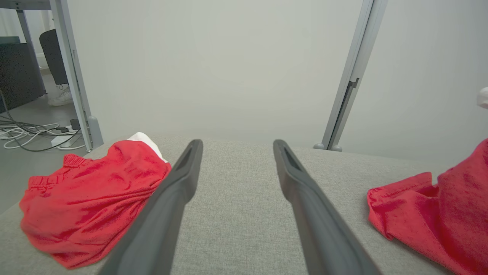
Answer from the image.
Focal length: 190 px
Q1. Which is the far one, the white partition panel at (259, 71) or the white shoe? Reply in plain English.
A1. It's the white shoe.

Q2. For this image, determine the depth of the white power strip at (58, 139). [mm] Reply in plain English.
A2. The camera is 997 millimetres from the white power strip at (58, 139).

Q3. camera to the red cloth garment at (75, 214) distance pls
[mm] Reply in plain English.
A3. It's 179 millimetres away.

